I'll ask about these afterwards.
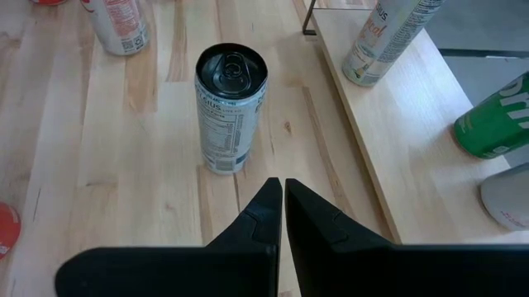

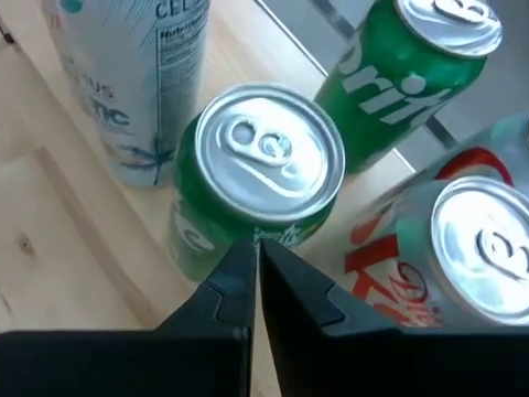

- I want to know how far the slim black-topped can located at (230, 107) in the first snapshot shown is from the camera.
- About 0.201 m
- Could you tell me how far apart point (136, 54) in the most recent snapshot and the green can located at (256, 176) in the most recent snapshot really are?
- About 0.060 m
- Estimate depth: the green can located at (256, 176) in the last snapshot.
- About 0.121 m
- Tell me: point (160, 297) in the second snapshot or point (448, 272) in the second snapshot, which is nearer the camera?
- Point (448, 272) in the second snapshot
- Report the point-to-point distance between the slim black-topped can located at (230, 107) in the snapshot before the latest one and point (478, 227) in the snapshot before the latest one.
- About 0.308 m
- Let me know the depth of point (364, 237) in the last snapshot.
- About 0.163 m
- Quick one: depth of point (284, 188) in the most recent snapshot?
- About 0.122 m
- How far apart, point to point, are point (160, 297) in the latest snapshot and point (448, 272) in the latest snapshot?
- About 0.194 m
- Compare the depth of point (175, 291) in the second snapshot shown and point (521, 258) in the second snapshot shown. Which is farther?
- Point (175, 291) in the second snapshot shown
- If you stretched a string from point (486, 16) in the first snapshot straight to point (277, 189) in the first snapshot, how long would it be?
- About 2.904 m
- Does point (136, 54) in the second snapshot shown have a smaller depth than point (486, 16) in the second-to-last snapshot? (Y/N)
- Y
